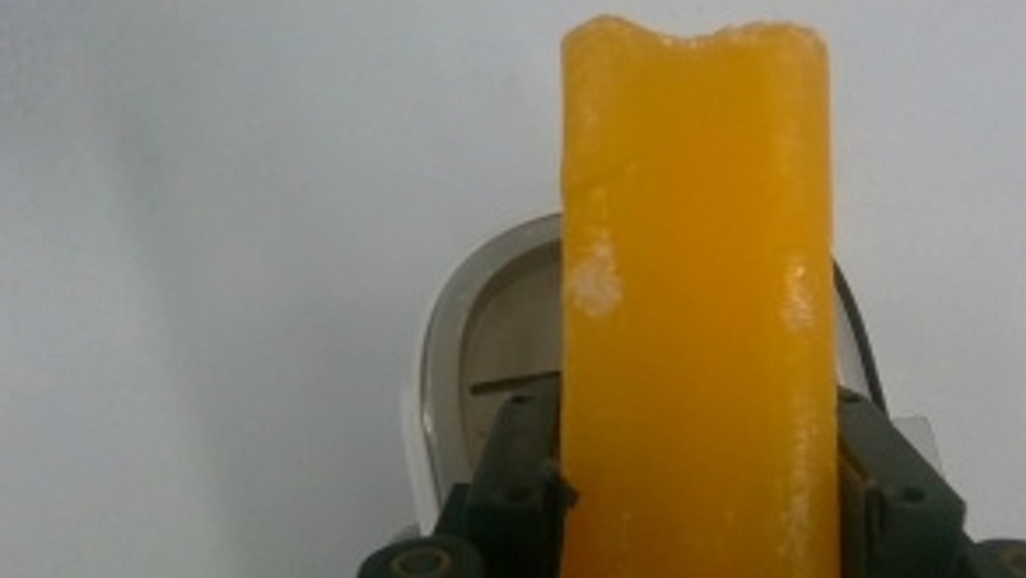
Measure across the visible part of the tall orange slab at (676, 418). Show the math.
Actual span ≈ 2.9 cm
Edge pixels: (562, 418), (838, 418)
Span in pixels = 838 - 562 = 276 px
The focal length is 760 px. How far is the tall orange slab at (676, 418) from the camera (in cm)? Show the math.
Depth = focal length * actual span / span in pixels = 760 * 2.9 / 276 = 8.0 cm
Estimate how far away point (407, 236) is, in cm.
19.4
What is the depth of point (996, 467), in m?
0.192
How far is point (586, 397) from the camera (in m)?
0.080
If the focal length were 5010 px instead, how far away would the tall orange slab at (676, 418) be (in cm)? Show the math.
Depth = focal length * actual span / span in pixels = 5010 * 2.9 / 276 = 52.6 cm
